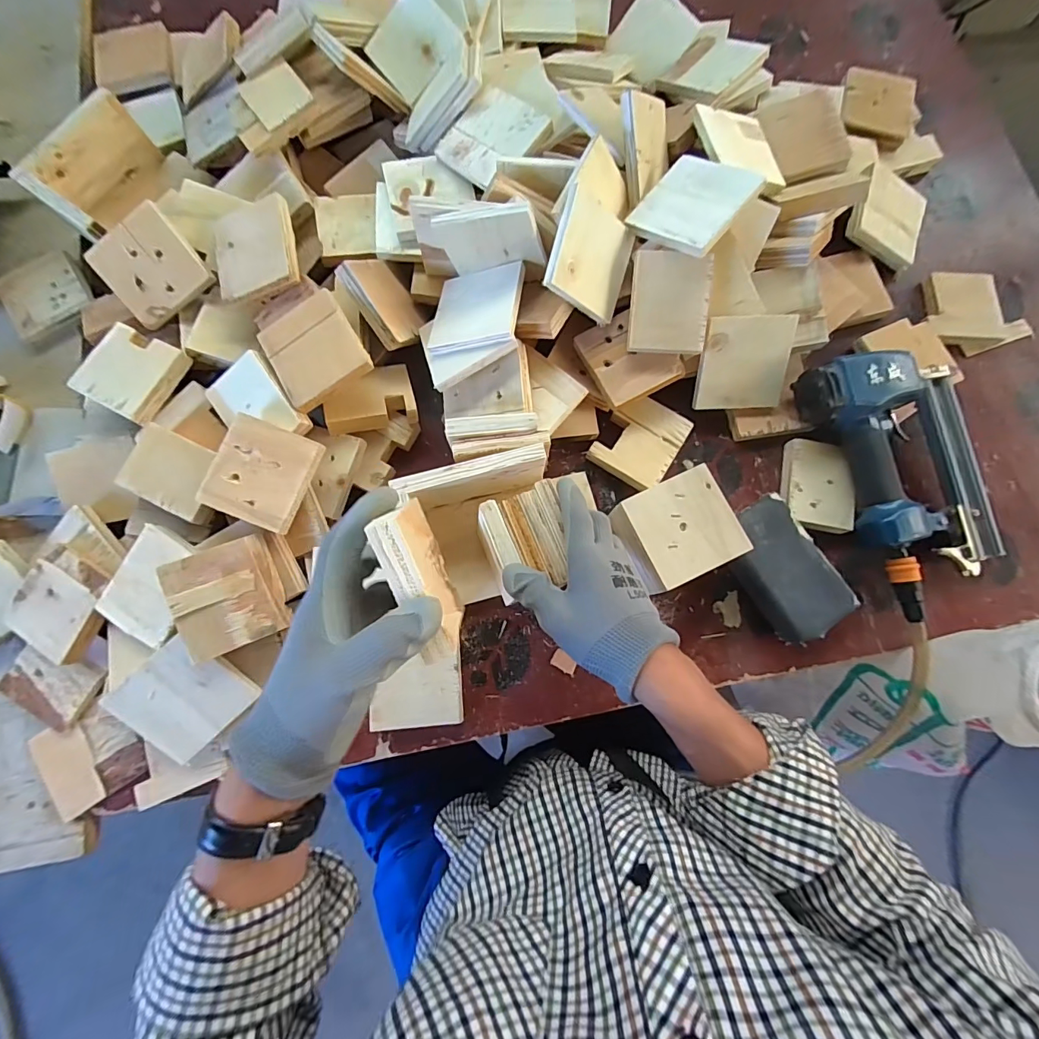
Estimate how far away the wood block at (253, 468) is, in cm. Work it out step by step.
Endpoints: (280, 428), (240, 520)
Real size ≈ 9.3 cm
Apparent size = √((280 − 240)² + (520 − 428)²) = 100 px
Focal length ≈ 460 px
Depth = focal length × real size ÷ apparent size = 460 × 9.3 ÷ 100 = 42.8 cm
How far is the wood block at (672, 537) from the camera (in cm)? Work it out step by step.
Endpoints: (630, 556), (730, 506)
Real size ≈ 11.0 cm
Apparent size = √((730 − 630)² + (556 − 506)²) = 112 px
Depth = focal length × real size ÷ apparent size = 460 × 11.0 ÷ 112 = 45.2 cm
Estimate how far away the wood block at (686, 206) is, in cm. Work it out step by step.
Endpoints: (625, 221), (764, 180)
Real size ≈ 13.9 cm
Apparent size = √((764 − 625)² + (221 − 180)²) = 145 px
Depth = focal length × real size ÷ apparent size = 460 × 13.9 ÷ 145 = 44.1 cm
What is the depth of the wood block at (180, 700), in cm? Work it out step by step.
Endpoints: (139, 666), (223, 734)
Real size ≈ 9.6 cm
Apparent size = √((223 − 139)² + (734 − 666)²) = 108 px
Depth = focal length × real size ÷ apparent size = 460 × 9.6 ÷ 108 = 40.9 cm
